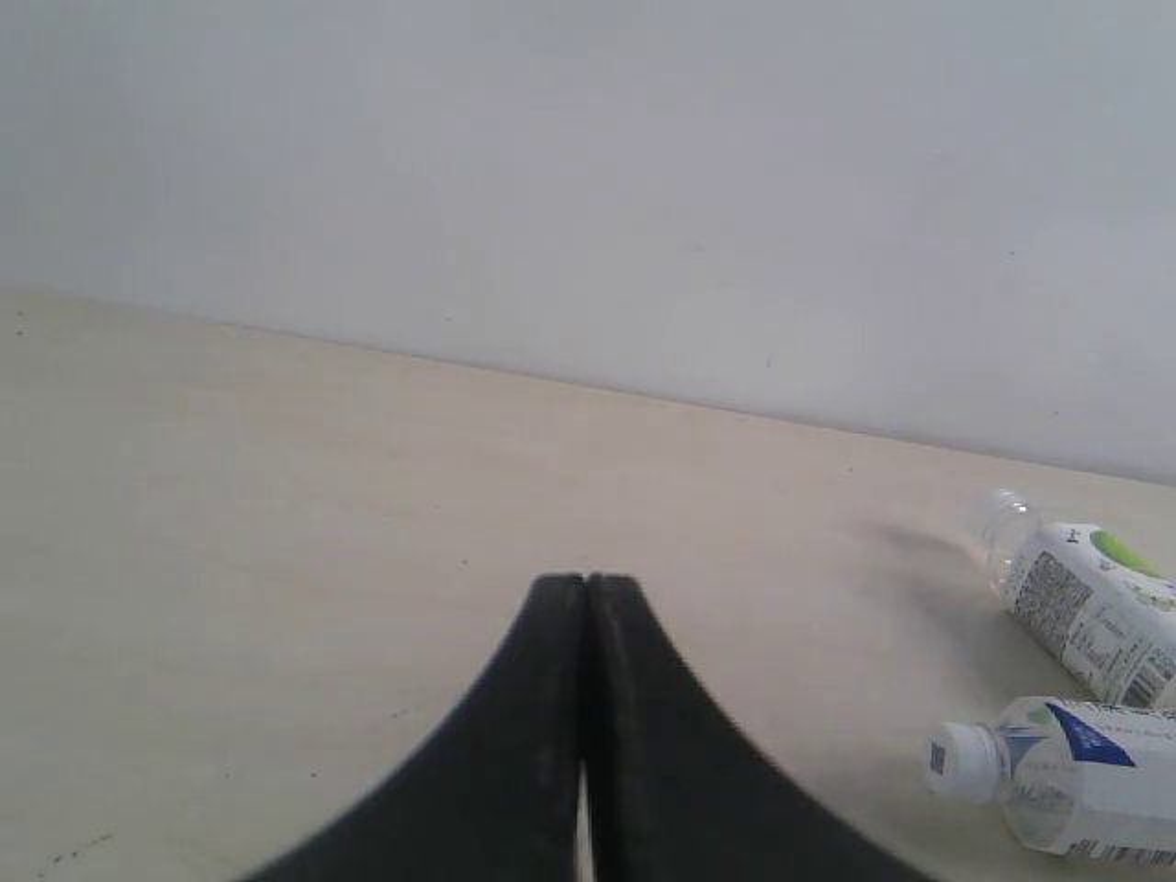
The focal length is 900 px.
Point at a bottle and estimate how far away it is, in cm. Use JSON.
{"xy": [1092, 601], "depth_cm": 45.0}
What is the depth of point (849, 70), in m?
0.599
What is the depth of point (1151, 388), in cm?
71.8
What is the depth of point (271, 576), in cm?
43.2
